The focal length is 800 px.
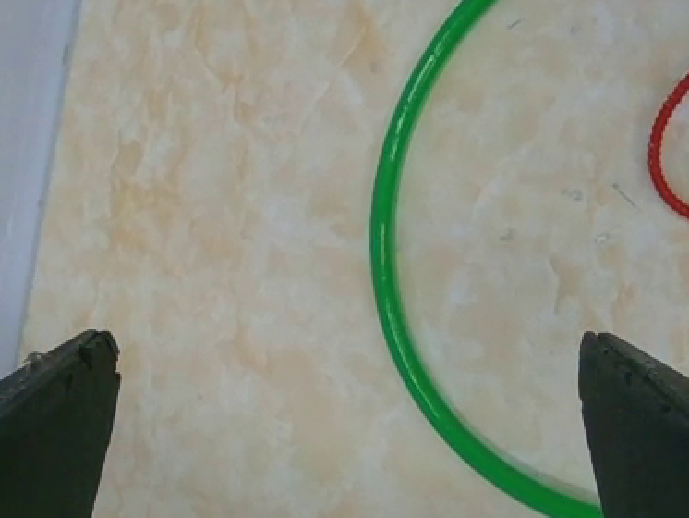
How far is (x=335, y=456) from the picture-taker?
0.453 m

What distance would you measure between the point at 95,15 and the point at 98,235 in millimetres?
160

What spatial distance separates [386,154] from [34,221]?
321 mm

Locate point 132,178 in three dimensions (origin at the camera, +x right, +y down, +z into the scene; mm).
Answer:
(-146, -55, 550)

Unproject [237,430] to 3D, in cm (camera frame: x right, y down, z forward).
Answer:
(-6.6, 10.5, 49.3)

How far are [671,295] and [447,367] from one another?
0.117 m

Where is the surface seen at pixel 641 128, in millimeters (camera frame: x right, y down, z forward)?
(136, -60, 363)

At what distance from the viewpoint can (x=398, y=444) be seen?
1.412 feet

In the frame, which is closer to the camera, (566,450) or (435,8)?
(566,450)

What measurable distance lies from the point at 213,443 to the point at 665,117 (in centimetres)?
32.6

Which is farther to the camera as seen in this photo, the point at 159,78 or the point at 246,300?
the point at 159,78

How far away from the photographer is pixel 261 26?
48.8cm

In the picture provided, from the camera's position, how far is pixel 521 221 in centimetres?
39.4

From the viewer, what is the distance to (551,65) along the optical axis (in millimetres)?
387

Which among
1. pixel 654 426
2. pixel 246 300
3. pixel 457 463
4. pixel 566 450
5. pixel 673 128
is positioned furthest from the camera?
pixel 246 300

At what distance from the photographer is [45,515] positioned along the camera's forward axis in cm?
11.4

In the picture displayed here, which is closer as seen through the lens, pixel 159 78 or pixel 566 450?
pixel 566 450

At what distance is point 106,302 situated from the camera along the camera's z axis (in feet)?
1.843

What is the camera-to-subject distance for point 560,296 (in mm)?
383

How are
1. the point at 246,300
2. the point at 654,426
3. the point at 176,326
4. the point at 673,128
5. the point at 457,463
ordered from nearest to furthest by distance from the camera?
the point at 654,426 → the point at 673,128 → the point at 457,463 → the point at 246,300 → the point at 176,326

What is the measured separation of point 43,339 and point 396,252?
12.25 inches

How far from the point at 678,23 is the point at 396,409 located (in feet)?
0.774

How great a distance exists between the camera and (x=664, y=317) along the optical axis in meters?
0.357
